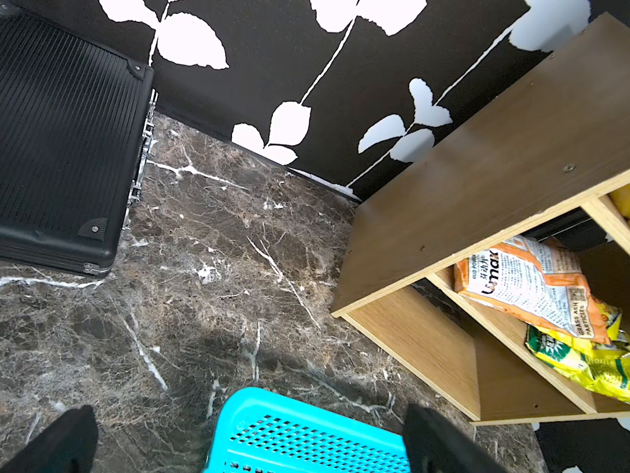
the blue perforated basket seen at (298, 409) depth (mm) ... 271
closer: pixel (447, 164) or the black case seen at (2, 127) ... black case seen at (2, 127)
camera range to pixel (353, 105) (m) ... 0.565
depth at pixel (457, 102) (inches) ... 23.0
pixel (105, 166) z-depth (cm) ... 31.4
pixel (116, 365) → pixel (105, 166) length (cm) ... 19.9
